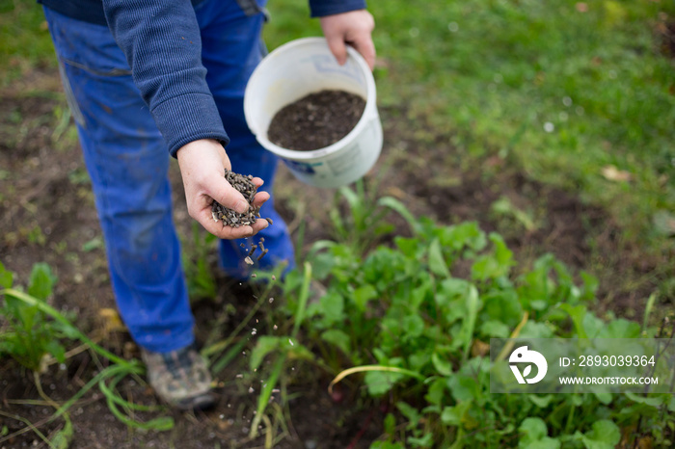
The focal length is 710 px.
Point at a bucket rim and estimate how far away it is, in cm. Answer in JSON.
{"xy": [345, 139], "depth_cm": 110.7}
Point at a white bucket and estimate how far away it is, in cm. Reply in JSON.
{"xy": [302, 82], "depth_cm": 125.8}
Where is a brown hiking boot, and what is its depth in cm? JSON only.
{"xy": [180, 378], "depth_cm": 124.2}
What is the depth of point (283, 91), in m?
1.242
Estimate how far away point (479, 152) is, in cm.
167.6
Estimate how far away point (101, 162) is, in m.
1.101
